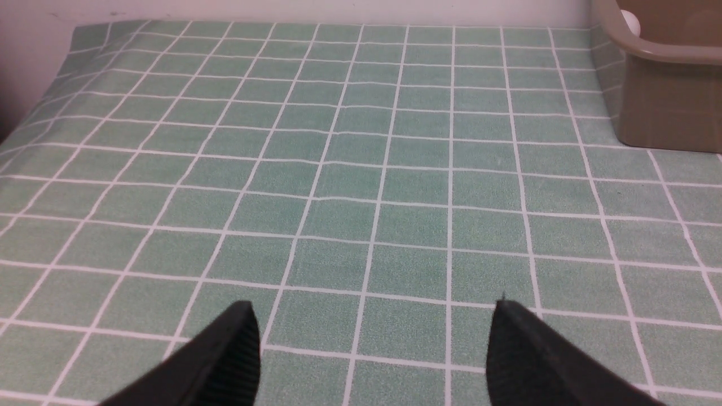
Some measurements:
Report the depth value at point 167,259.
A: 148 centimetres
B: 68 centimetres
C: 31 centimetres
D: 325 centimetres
C
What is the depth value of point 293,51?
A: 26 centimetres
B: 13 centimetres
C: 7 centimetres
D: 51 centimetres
D
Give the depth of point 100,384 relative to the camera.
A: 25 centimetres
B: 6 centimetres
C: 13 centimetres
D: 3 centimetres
A
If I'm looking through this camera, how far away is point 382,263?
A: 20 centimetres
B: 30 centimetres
B
